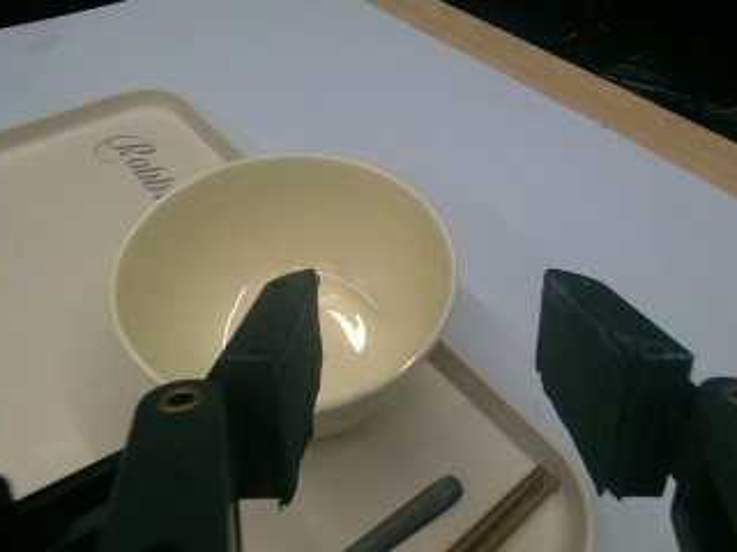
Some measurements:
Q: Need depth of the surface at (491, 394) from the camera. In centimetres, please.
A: About 20.6 centimetres
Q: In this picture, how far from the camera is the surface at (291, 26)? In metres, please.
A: About 0.447 metres
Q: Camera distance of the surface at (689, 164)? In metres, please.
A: About 0.361 metres
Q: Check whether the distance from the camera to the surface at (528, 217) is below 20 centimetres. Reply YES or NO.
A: NO
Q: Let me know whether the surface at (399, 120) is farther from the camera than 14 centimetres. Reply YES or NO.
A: YES
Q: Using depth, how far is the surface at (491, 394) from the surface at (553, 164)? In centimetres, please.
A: About 18.5 centimetres
